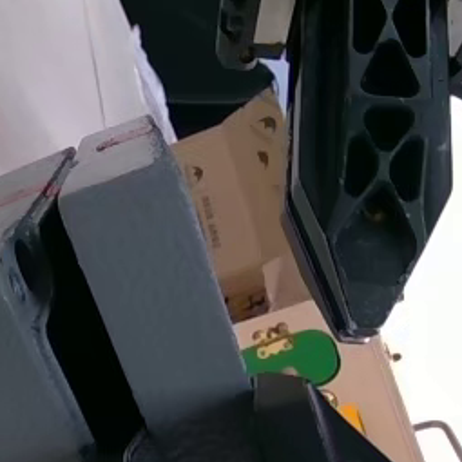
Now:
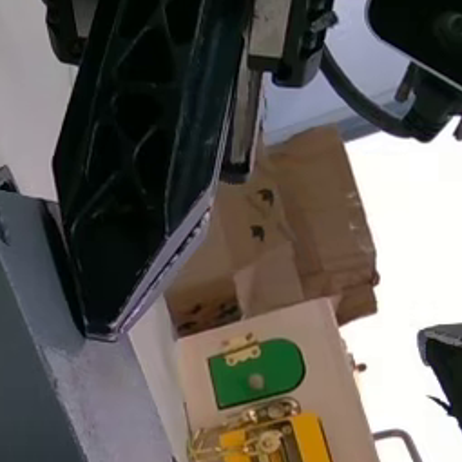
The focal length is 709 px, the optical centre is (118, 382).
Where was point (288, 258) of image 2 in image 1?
hidden
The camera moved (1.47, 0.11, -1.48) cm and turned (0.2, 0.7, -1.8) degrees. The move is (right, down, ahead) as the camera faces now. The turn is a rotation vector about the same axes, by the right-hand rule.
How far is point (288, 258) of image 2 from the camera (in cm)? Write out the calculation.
In image 1: hidden, so can't triangulate
Estimated depth ≈ 66.2 cm
